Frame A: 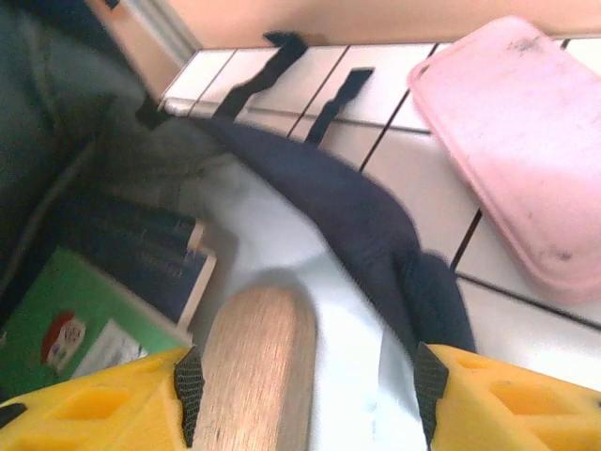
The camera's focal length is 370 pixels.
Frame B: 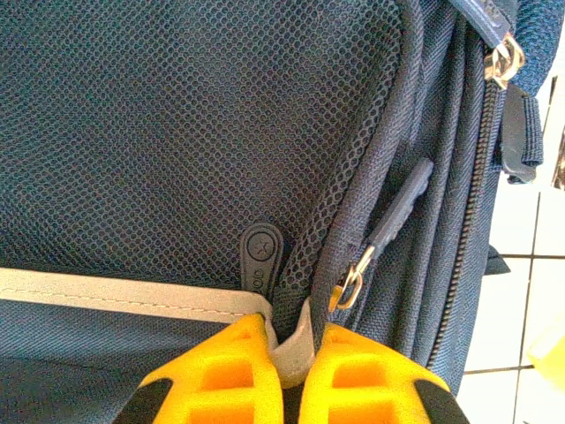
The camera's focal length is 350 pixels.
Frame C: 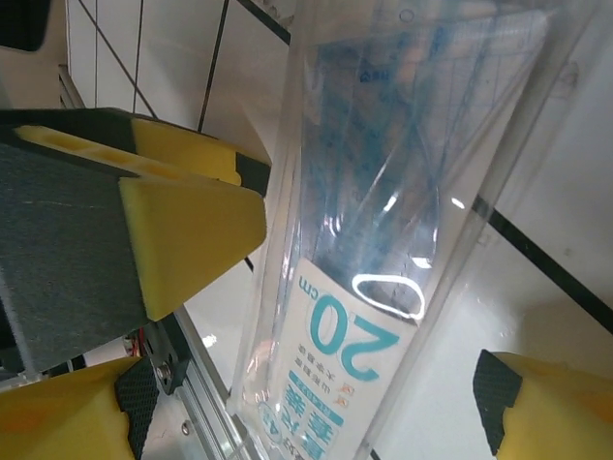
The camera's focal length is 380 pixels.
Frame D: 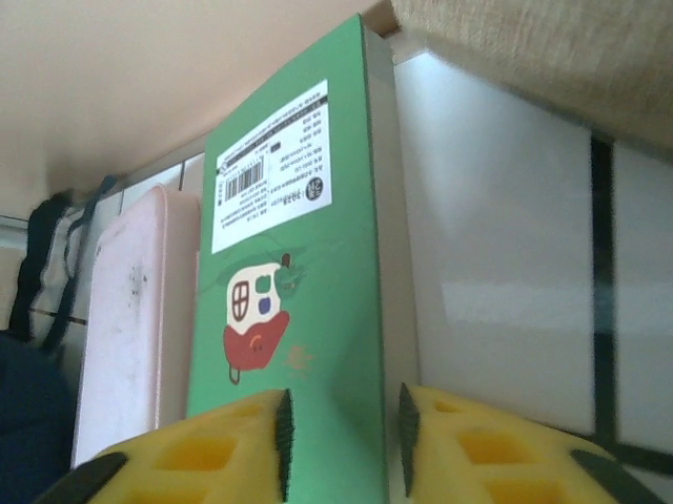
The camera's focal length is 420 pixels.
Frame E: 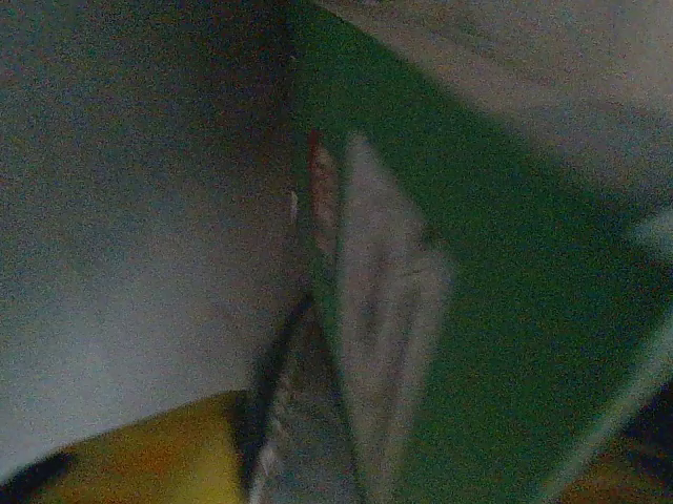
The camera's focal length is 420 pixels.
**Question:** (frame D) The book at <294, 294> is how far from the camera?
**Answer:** Roughly 11.7 cm.

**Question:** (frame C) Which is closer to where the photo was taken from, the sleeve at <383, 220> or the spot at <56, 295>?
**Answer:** The spot at <56, 295> is closest.

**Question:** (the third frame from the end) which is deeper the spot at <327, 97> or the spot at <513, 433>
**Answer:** Looks like the spot at <327, 97>.

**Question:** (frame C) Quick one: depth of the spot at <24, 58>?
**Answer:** Maybe 44.4 cm.

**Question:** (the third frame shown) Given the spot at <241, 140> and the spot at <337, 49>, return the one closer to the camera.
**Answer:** The spot at <337, 49> sits closer.

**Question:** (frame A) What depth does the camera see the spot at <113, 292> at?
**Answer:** 23.2 cm, roughly.

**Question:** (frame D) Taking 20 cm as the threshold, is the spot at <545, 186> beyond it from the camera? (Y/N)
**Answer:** N

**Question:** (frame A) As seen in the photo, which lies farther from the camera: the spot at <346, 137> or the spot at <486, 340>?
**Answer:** The spot at <346, 137> lies farther out.

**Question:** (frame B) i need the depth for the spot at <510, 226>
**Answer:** Somewhere near 29.3 cm.

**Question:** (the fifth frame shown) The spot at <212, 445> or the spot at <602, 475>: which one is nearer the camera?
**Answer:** The spot at <602, 475> is the nearer one.

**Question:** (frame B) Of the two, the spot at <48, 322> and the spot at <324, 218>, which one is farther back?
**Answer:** It's the spot at <48, 322>.

